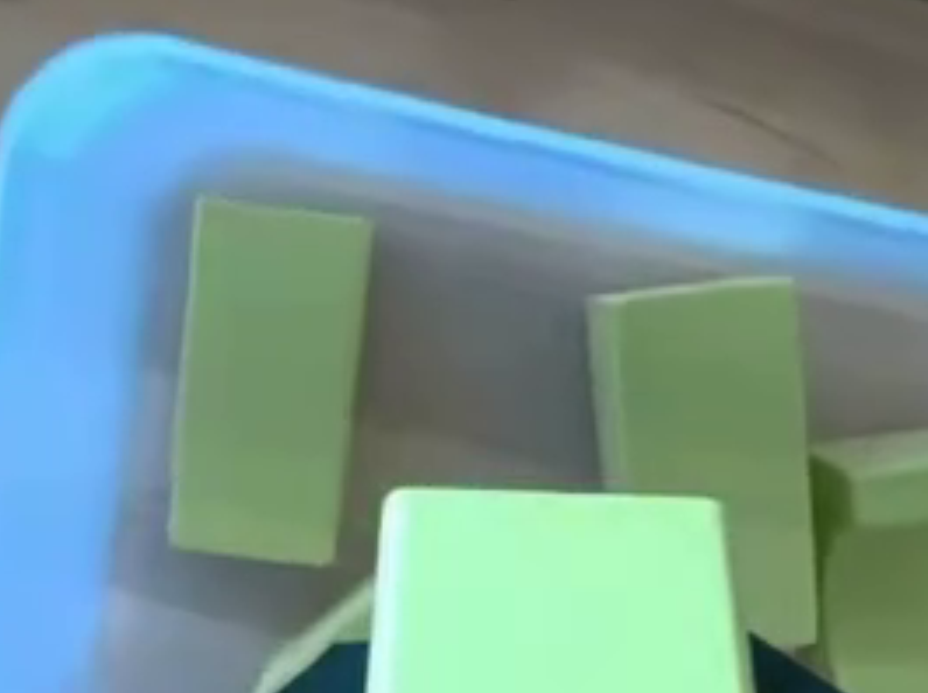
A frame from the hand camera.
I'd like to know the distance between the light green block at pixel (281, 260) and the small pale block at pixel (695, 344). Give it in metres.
about 0.070 metres

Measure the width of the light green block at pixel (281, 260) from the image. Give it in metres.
about 0.029 metres

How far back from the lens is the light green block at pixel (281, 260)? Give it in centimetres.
about 19.1 centimetres

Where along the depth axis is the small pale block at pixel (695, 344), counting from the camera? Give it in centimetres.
about 18.5 centimetres

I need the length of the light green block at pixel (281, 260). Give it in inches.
about 2.4 inches

